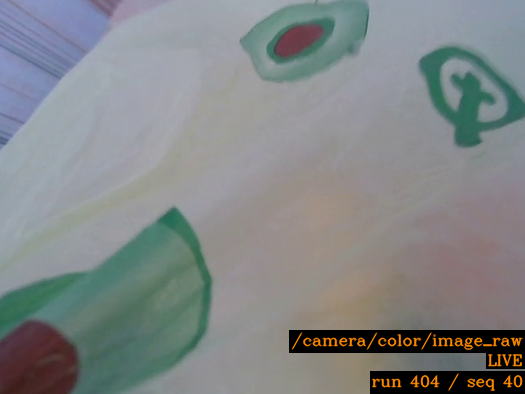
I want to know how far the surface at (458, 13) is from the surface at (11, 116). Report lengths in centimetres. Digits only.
48.3
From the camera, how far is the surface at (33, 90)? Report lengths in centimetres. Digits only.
42.8
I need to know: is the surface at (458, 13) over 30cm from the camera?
No
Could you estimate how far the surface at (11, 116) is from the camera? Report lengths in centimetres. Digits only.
42.2
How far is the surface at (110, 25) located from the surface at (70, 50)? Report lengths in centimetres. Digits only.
9.5
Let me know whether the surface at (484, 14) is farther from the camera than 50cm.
No
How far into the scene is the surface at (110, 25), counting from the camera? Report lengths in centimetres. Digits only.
38.4
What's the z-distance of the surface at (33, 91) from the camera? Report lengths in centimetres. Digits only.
42.9
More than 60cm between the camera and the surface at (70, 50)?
No
